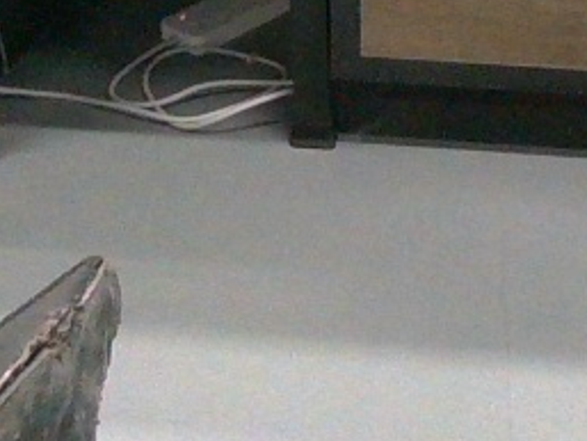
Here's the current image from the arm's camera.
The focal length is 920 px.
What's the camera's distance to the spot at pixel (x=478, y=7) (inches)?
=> It's about 32.8 in away.
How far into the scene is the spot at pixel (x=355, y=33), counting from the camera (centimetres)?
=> 88.3 cm or so.
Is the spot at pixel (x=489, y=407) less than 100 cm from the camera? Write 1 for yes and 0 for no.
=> 1
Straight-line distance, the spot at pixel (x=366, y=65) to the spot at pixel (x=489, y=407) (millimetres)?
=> That's roughly 354 mm.
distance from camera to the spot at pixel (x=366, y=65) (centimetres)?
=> I'd estimate 90.5 cm.
